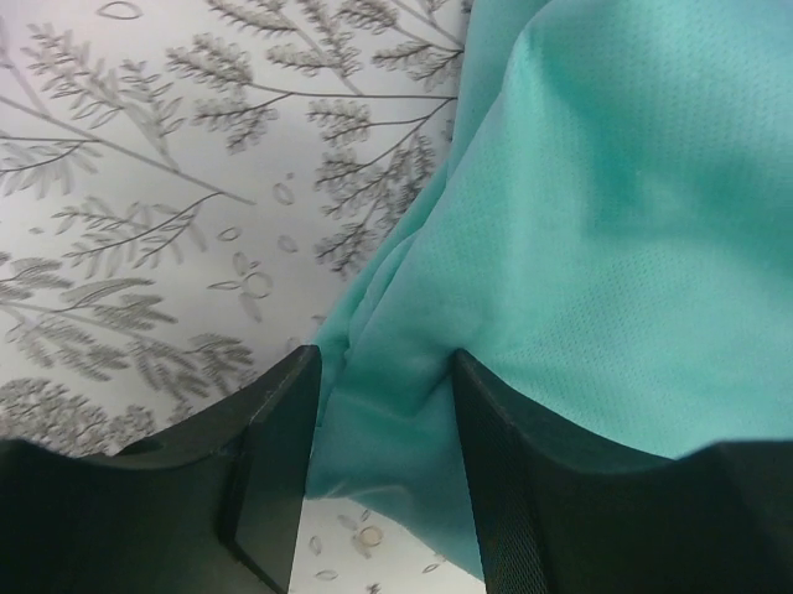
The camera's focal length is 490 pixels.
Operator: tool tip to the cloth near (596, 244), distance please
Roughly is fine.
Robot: 7 centimeters
